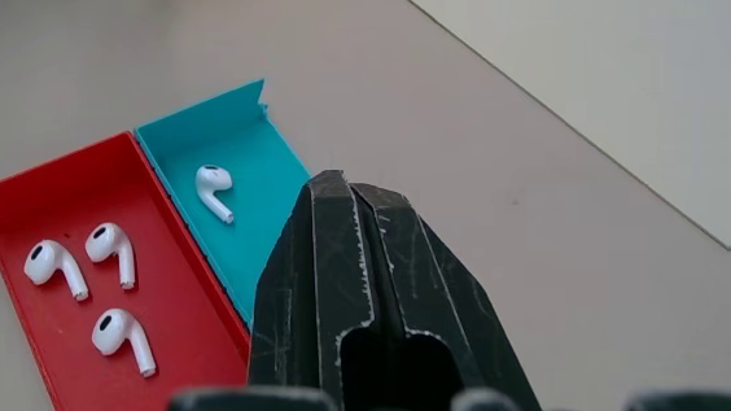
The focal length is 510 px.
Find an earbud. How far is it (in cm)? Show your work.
Location: (116, 327)
Edge pixels: (96, 323), (151, 352)
Apparent size = sqrt((151 - 96)^2 + (352 - 323)^2) = 62 px
Real size ≈ 2.5 cm
Depth = focal length * real size / apparent size = 510 * 2.5 / 62 = 20.6 cm
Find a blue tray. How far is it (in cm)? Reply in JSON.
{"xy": [226, 131], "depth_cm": 27.8}
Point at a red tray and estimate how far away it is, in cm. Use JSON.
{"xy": [110, 407], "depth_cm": 20.0}
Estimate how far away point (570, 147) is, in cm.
31.1
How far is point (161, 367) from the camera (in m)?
0.210
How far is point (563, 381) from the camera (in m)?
0.232
